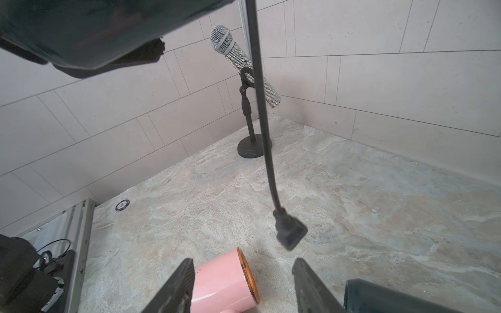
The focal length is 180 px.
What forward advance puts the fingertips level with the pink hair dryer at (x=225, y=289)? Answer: 3.0 in
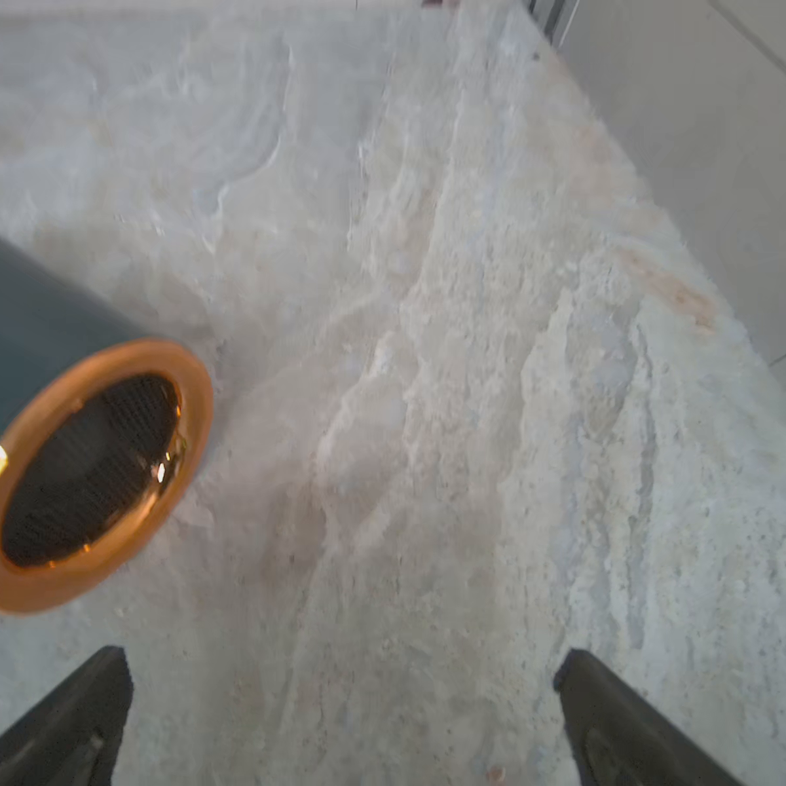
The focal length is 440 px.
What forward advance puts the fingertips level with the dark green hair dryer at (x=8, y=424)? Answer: 0.6 in
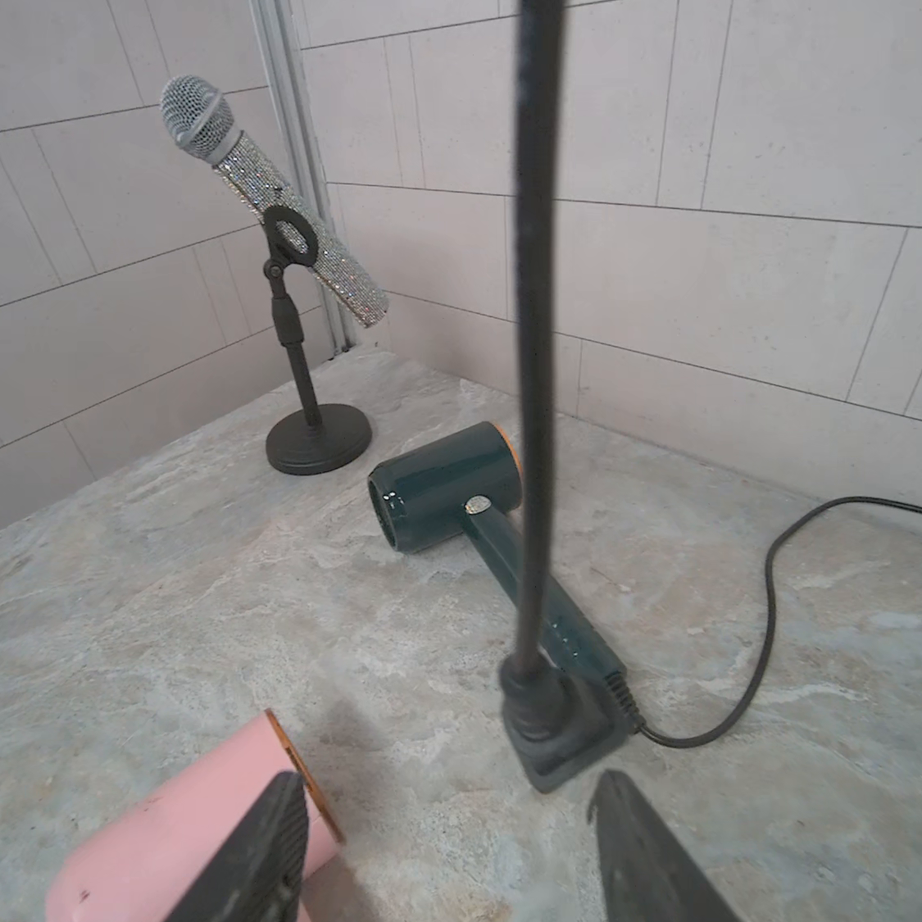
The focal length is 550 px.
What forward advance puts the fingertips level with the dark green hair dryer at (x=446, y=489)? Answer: 12.7 in
